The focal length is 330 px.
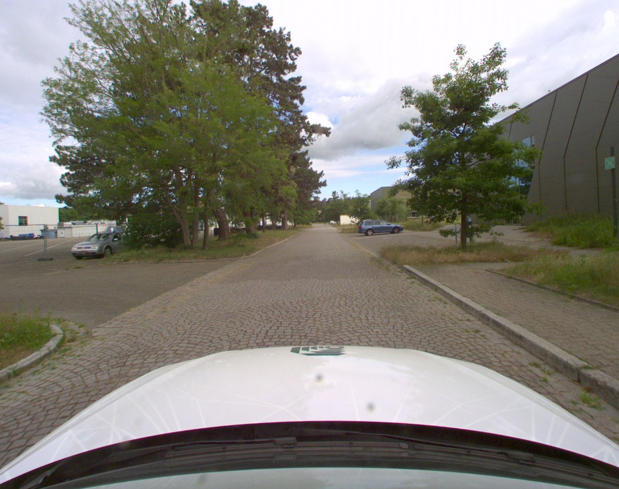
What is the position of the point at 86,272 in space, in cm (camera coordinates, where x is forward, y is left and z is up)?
(1299, 862, -105)

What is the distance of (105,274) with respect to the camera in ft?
40.2

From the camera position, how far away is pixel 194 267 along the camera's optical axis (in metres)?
13.0

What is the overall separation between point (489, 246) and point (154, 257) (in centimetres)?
1419

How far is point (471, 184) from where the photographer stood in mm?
10011

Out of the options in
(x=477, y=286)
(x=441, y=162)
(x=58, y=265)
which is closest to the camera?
(x=477, y=286)

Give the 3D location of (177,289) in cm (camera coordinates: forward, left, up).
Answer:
(889, 351, -117)

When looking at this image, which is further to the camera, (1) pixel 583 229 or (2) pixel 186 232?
(2) pixel 186 232

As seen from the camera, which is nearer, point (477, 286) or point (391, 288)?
point (477, 286)

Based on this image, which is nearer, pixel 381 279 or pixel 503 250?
pixel 381 279

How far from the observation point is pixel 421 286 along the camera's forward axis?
295 inches

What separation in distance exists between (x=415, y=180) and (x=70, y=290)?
1126 cm

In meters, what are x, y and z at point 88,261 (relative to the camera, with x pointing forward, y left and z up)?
(17.41, 11.52, -0.84)

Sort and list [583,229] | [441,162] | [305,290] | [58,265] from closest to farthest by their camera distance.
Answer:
[305,290] < [441,162] < [583,229] < [58,265]

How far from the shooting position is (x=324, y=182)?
2229 inches

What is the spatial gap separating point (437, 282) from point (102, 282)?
9.44 metres

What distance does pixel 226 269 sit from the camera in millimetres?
12433

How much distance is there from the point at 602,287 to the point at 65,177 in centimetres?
2574

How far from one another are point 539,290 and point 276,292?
507 centimetres

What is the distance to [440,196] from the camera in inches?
434

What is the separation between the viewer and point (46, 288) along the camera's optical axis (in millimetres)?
9591

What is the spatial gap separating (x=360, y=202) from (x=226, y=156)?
30.3m

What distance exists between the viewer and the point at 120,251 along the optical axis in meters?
17.7
